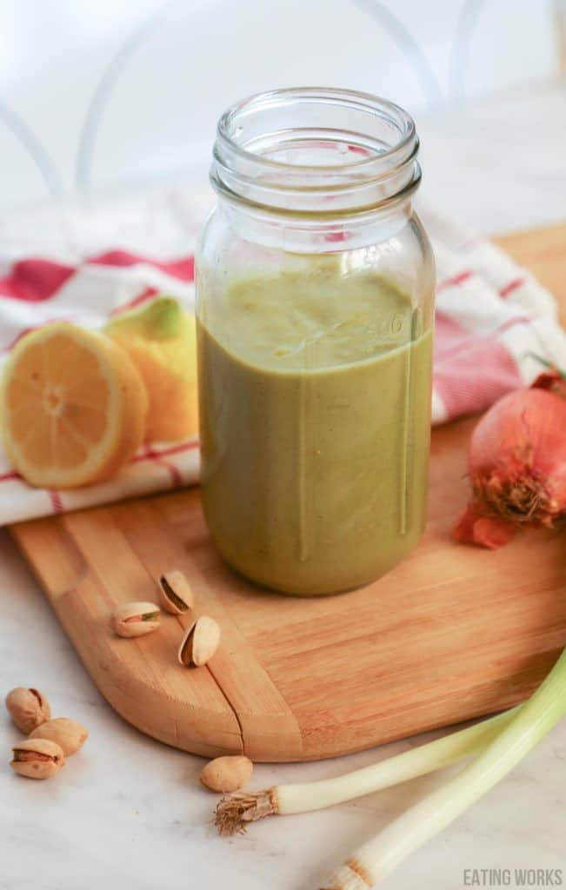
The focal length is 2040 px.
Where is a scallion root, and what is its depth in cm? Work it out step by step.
Pixel: (243, 810)
Edge pixels: (215, 823), (276, 795)
Span in pixels = √((276 - 215)² + (823 - 795)²) = 67 px
Actual span ≈ 2.5 cm
Depth = focal length × actual span / span in pixels = 2040 × 2.5 / 67 = 76.1 cm
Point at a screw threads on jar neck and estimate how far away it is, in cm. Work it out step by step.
Pixel: (315, 153)
Edge pixels: (214, 151), (416, 153)
Span in pixels = √((416 - 214)² + (153 - 151)²) = 202 px
Actual span ≈ 7.9 cm
Depth = focal length × actual span / span in pixels = 2040 × 7.9 / 202 = 79.8 cm
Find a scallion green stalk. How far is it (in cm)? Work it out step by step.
Pixel: (357, 780)
Edge pixels: (216, 822), (516, 713)
Span in pixels = √((516 - 216)² + (822 - 713)²) = 319 px
Actual span ≈ 11.8 cm
Depth = focal length × actual span / span in pixels = 2040 × 11.8 / 319 = 75.5 cm
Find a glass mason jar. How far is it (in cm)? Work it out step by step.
Pixel: (314, 341)
Edge pixels: (310, 594), (314, 88)
Span in pixels = √((314 - 310)² + (594 - 88)²) = 506 px
Actual span ≈ 20.1 cm
Depth = focal length × actual span / span in pixels = 2040 × 20.1 / 506 = 81.0 cm
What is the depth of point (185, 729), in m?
0.780
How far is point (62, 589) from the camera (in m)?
0.857
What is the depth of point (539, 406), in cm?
86.2
